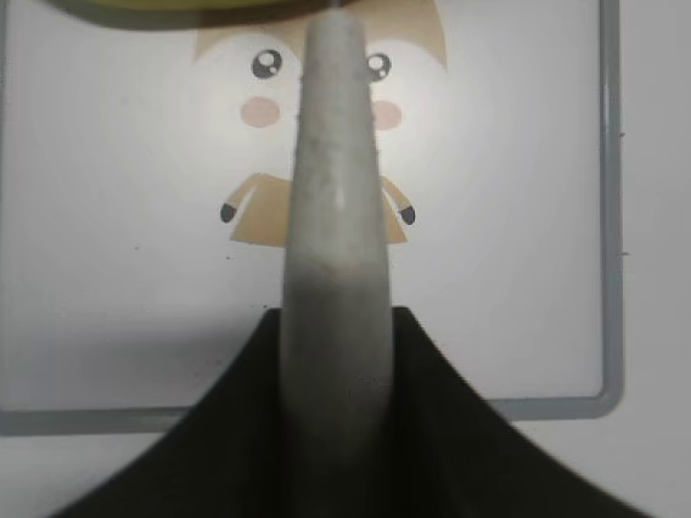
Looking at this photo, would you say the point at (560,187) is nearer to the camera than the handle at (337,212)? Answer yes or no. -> no
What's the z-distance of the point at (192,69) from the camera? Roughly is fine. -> Maybe 0.20 meters.
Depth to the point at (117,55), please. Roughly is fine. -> It's about 0.20 meters away.
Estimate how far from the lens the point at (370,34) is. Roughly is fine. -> About 0.21 meters from the camera.
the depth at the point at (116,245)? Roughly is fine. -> Depth: 0.20 meters.
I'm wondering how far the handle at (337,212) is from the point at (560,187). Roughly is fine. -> My estimate is 0.15 meters.
